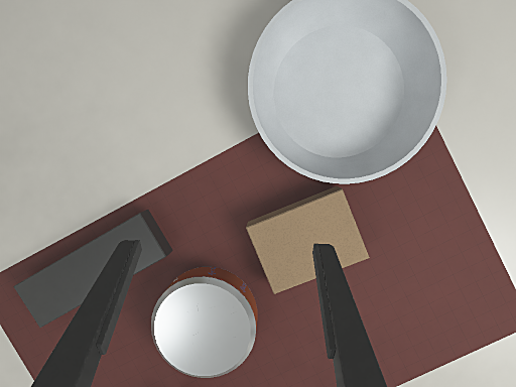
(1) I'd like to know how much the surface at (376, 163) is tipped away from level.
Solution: 66°.
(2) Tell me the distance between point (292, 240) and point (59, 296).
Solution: 20.0 cm.
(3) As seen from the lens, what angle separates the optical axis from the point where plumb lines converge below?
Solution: 7°.
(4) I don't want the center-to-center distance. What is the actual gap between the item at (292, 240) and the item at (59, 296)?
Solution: 7.0 cm.
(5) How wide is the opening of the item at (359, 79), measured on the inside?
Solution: 13.5 cm.
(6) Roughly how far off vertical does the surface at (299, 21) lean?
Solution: 29°.
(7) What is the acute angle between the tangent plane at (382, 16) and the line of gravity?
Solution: 28°.
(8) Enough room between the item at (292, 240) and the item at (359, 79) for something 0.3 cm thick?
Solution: Yep.
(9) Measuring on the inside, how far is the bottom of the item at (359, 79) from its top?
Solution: 3.3 cm.
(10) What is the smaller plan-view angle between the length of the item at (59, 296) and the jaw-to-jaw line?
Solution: 31°.
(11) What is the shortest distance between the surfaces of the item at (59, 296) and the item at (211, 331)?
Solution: 2.1 cm.
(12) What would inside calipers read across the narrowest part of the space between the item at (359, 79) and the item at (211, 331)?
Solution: 10.3 cm.
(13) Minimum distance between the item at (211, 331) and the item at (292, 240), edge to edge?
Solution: 2.0 cm.
